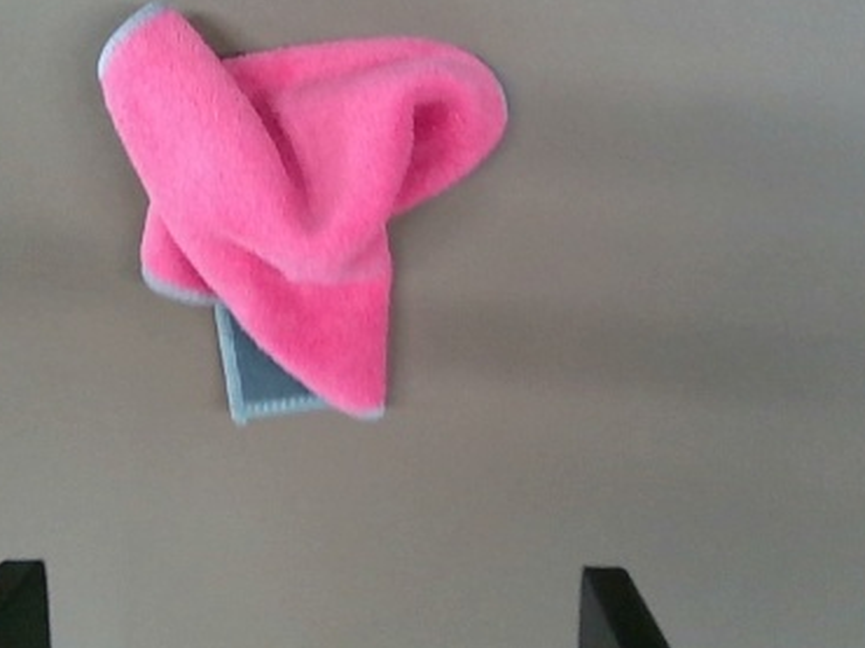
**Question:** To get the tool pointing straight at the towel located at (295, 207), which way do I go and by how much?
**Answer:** left by 1.9 cm, up by 5.8 cm

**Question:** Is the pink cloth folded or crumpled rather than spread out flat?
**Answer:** Yes, the pink cloth is folded and crumpled.

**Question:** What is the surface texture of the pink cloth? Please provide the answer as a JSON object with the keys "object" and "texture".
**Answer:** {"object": "pink cloth", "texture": "soft and fuzzy"}

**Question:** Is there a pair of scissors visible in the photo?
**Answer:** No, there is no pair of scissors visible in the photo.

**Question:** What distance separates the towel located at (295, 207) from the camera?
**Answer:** about 32.8 cm

